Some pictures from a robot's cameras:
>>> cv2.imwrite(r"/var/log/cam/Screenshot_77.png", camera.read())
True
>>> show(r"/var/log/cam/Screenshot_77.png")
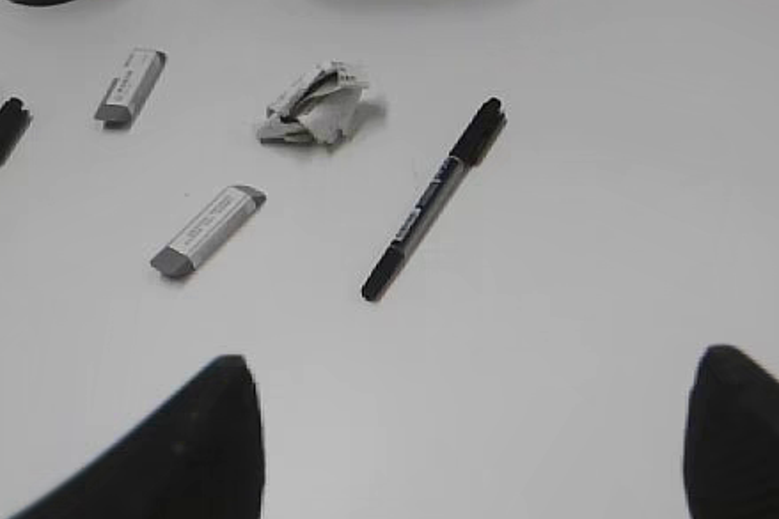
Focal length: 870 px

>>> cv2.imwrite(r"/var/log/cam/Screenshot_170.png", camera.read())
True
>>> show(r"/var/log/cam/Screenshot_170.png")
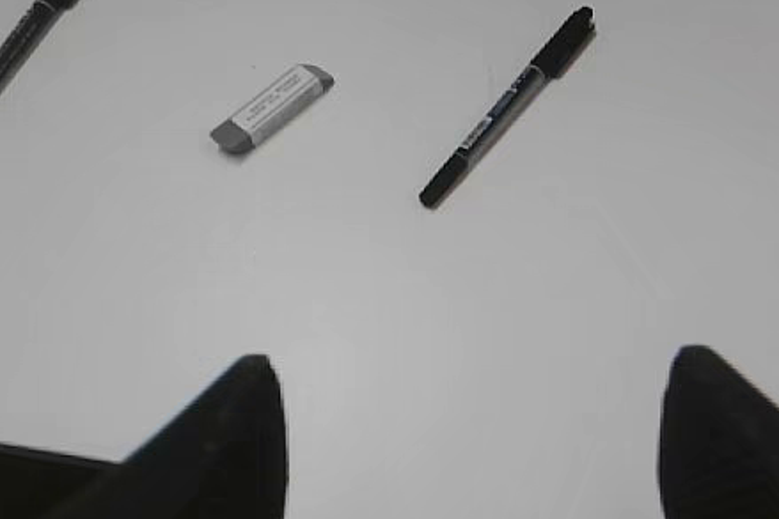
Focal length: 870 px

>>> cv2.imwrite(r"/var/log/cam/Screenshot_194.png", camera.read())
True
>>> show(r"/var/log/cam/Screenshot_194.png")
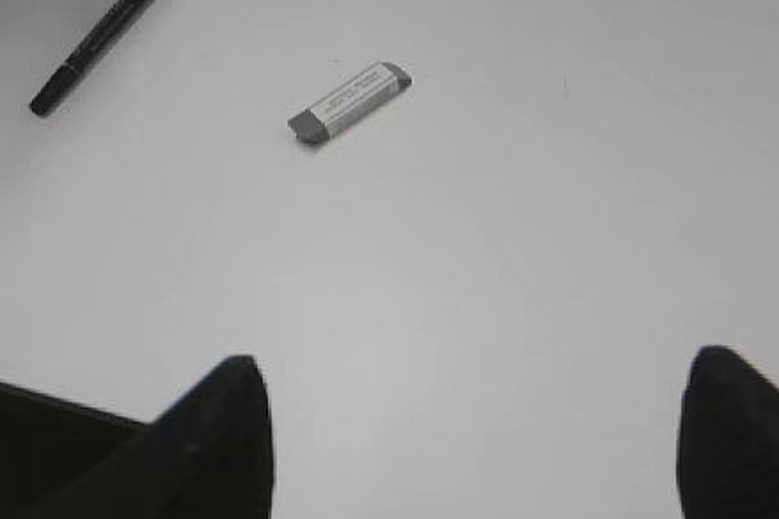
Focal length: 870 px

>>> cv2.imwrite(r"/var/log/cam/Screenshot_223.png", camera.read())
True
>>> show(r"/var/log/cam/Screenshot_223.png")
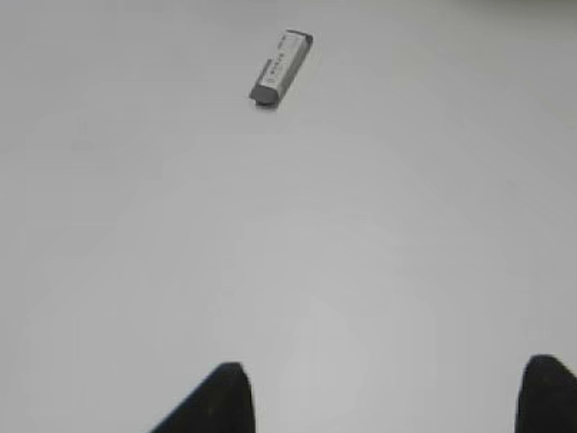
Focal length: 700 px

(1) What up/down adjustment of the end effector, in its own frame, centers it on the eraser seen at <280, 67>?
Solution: Up: 4 mm.
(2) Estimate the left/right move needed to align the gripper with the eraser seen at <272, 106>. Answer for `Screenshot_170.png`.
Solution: Left: 90 mm.
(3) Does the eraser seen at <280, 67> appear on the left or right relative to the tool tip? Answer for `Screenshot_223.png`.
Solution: Left.
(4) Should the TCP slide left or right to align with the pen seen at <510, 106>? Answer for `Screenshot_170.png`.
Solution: Right.
